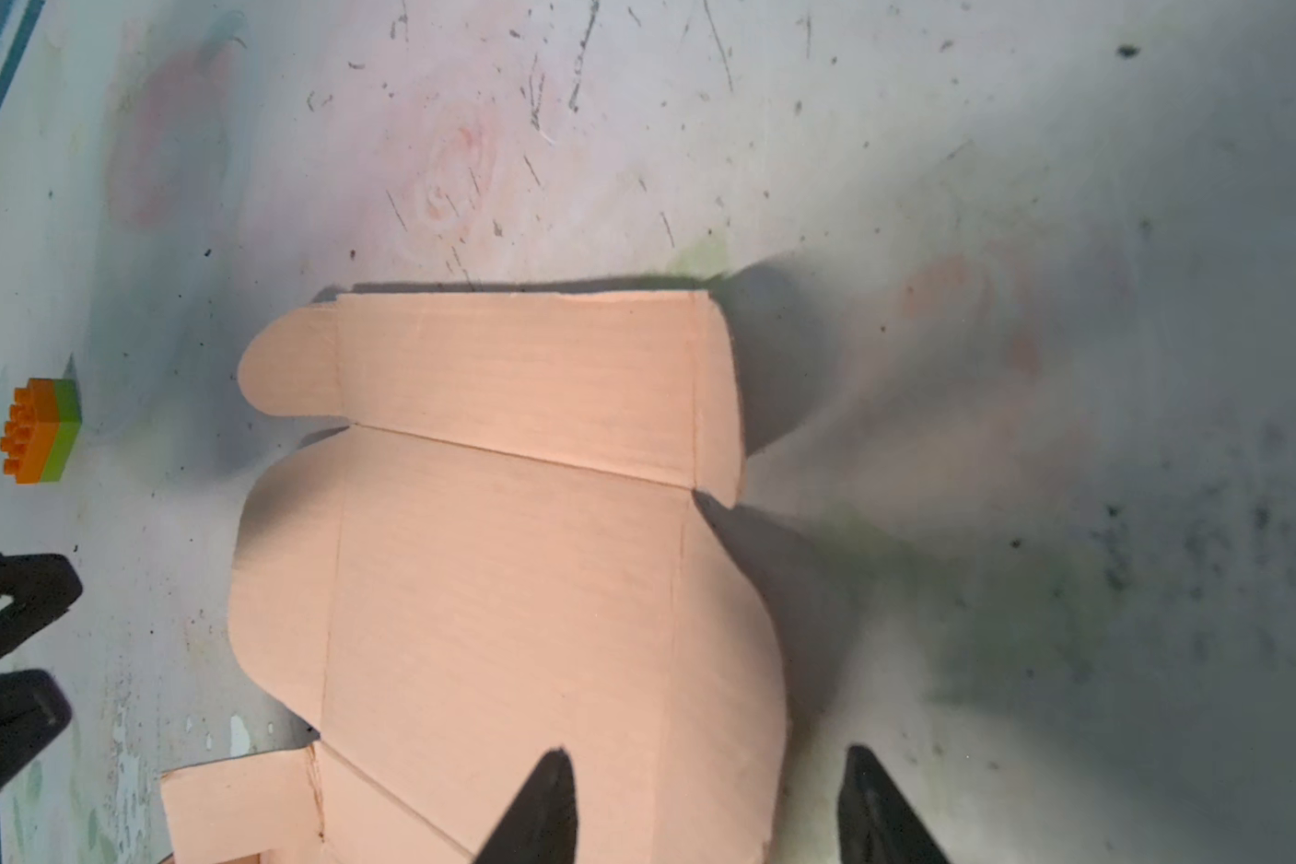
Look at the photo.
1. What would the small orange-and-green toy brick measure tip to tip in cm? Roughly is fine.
7 cm
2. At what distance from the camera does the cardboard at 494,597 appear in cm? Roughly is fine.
17 cm
